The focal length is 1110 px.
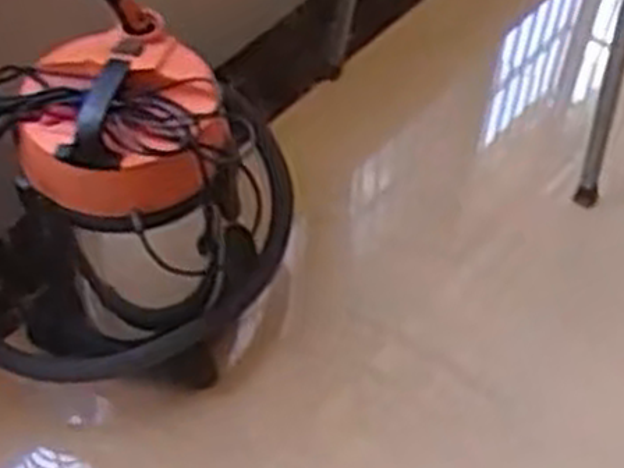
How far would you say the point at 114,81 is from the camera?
142.7 cm

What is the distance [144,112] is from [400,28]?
3.090 ft

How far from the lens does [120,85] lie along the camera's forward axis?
142.7 cm

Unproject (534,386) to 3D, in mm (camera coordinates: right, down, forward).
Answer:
(472, 330, 2421)

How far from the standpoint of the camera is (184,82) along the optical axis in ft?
4.771

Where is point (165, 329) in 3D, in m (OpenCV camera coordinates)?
(-0.227, 0.146, 1.681)

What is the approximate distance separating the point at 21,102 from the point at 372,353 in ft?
3.742

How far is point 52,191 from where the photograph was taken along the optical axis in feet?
4.790

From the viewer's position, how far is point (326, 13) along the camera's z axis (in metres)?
2.189

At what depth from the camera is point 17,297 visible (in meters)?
1.789

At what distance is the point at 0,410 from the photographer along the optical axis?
5.407 ft

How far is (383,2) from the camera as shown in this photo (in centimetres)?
250.6

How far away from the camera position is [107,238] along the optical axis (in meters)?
1.562

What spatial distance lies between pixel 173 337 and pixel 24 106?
428 mm

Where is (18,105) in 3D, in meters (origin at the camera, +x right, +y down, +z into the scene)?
(-0.394, -0.172, 1.469)

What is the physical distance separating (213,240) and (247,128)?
157 millimetres
